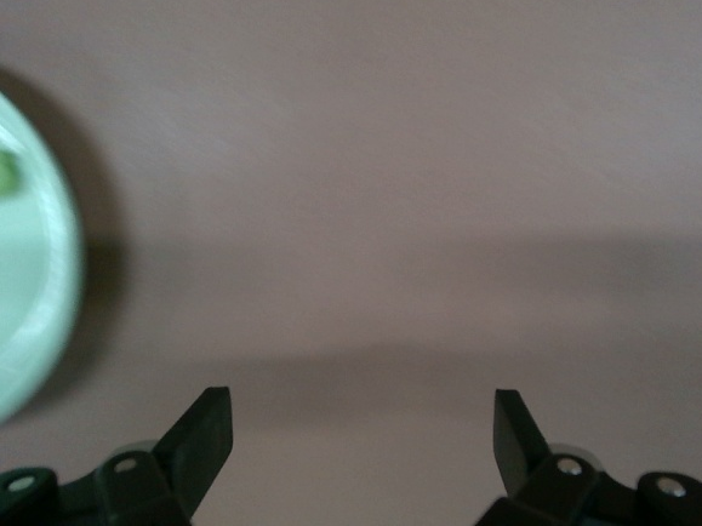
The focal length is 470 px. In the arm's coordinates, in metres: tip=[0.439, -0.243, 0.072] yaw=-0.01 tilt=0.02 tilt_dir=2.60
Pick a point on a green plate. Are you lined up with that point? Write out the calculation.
Green plate: pixel (41, 256)
Where the gripper would land: (374, 347)
Error right in the image: about -0.168 m
Error up in the image: about 0.051 m
Image right, in the arm's axes = (cos(yaw), sin(yaw)) = (cos(-0.01), sin(-0.01)) = (1.000, -0.010)
Image up, in the arm's axes = (-sin(yaw), cos(yaw)) = (0.010, 1.000)
Move = error right * image right + error up * image up = -0.168 * (1.000, -0.010) + 0.051 * (0.010, 1.000) = (-0.167, 0.053) m
Goal = tip + move = (0.439, -0.243) + (-0.167, 0.053) = (0.272, -0.190) m
Distance to move = sqrt((-0.167)^2 + 0.053^2) = 0.175 m
Lined up (within 0.02 m)? 0.175 >= 0.02, so no
